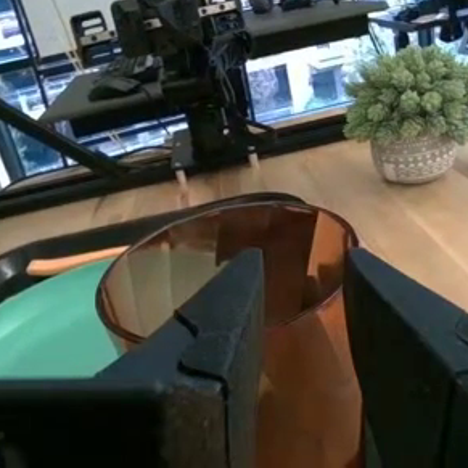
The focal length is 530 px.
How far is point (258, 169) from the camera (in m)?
0.732
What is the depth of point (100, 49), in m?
0.575
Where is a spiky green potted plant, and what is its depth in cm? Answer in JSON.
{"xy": [418, 89], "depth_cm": 54.3}
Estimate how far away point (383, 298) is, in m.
0.082
